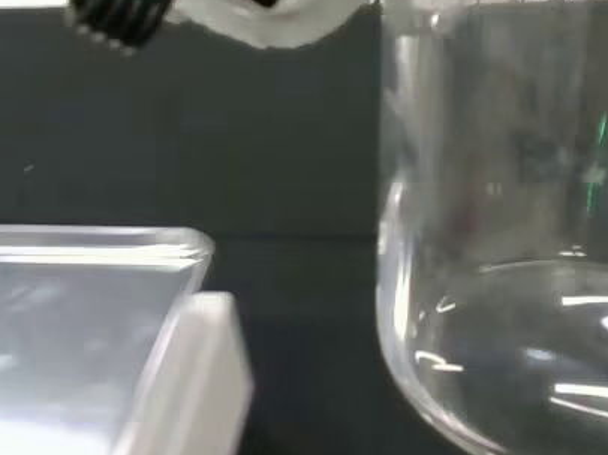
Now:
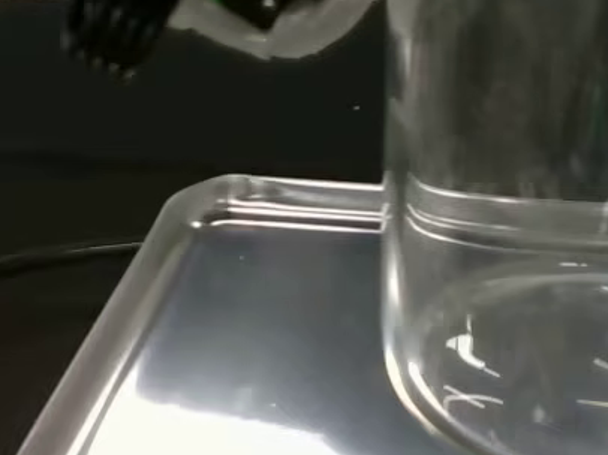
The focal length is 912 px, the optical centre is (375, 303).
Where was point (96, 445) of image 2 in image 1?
out of view
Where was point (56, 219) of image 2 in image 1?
out of view
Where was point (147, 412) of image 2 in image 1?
out of view
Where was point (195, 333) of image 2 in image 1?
out of view
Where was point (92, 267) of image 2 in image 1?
out of view
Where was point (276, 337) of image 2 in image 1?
out of view
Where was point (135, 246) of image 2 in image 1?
out of view
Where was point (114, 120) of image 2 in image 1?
out of view
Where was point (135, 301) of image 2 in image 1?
out of view
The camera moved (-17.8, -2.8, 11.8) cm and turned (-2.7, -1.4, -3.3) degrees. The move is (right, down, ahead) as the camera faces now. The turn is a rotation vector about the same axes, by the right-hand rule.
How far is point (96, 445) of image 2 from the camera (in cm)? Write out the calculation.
Match in image 1: out of view, so can't triangulate
Depth ~ 26.0 cm
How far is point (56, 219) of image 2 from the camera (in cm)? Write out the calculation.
Match in image 1: out of view, so can't triangulate
Depth ~ 34.3 cm
